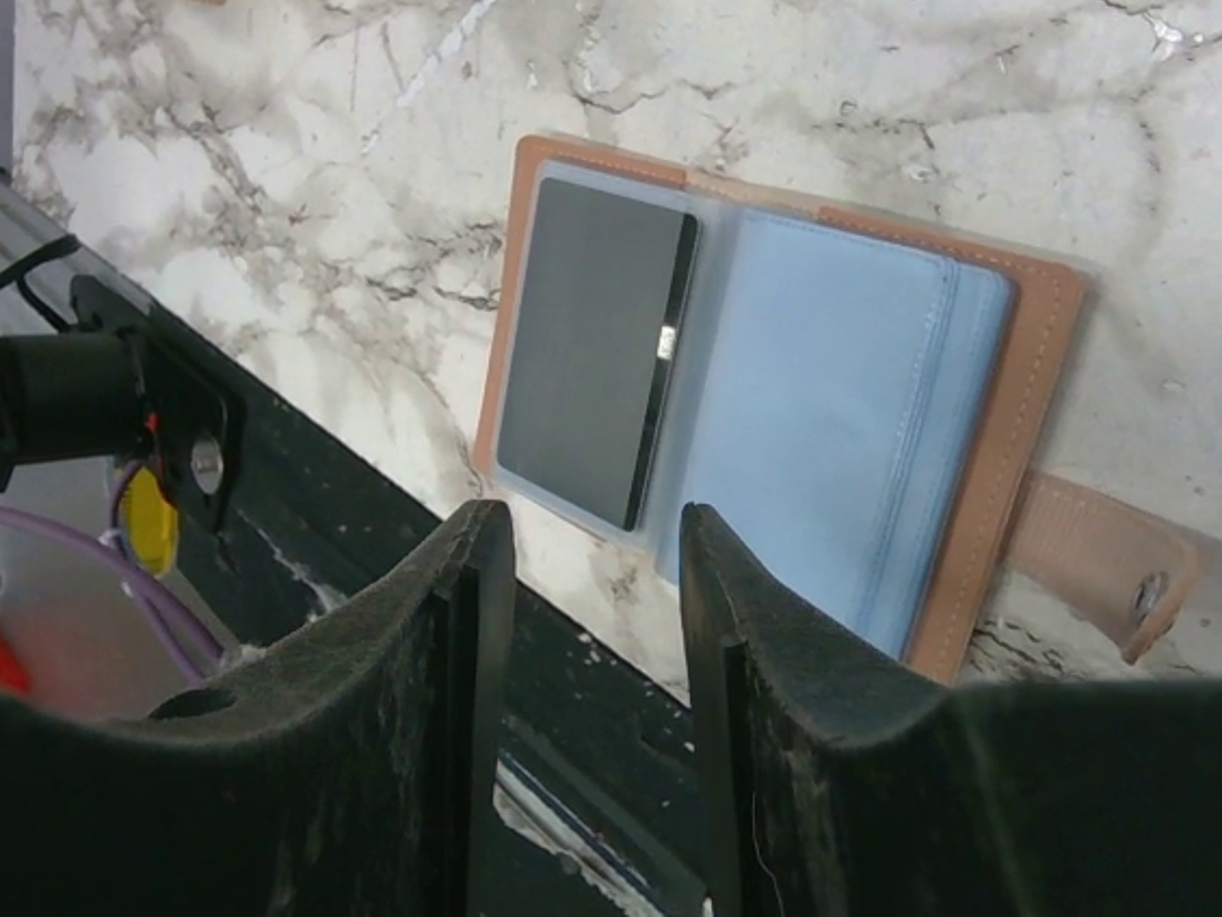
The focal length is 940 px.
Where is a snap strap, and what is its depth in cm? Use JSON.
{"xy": [1099, 563], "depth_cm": 18.2}
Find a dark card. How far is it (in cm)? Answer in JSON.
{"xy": [591, 344], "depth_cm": 25.2}
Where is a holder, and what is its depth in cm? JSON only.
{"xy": [1028, 366], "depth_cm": 18.1}
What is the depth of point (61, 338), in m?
0.44
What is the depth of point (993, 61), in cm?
18.7
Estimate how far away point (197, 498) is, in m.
0.45
